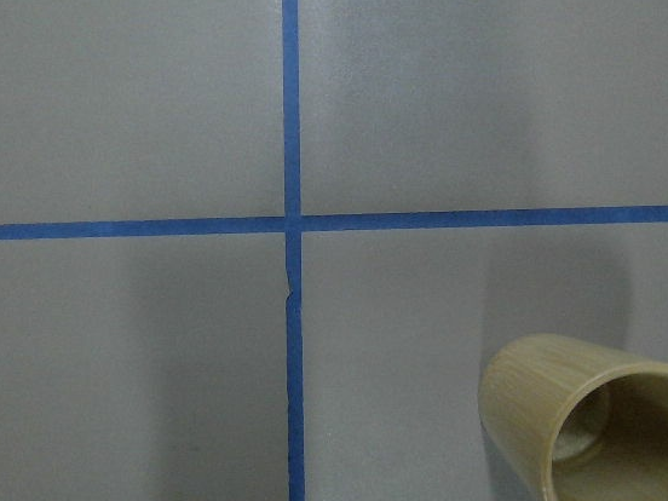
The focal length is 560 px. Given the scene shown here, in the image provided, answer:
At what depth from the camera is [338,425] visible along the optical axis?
34.5 cm

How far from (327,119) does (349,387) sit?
6.61 inches

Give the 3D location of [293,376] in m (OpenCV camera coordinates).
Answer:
(-0.025, 0.079, 0.348)

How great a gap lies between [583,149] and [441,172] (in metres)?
0.087

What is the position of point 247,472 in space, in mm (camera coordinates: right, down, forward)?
(-54, 138, 348)

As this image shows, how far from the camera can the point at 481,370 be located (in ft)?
1.114

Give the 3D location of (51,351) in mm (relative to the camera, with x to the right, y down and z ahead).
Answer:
(-181, 65, 360)

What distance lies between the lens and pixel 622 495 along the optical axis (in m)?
0.266

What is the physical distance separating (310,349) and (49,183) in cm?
19.9

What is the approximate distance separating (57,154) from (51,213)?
38 millimetres

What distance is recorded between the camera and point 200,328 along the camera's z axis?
0.353 meters

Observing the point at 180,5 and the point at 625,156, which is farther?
the point at 180,5

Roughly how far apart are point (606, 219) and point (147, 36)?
0.309 metres

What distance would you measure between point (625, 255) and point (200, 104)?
27.8cm

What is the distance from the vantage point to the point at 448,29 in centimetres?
34.7

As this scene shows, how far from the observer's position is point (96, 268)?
360 millimetres

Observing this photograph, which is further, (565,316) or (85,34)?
(85,34)

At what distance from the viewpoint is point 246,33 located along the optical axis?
0.357 metres

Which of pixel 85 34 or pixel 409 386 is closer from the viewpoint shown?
pixel 409 386

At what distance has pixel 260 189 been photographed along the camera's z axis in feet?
1.158

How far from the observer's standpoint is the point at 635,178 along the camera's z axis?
0.336 metres
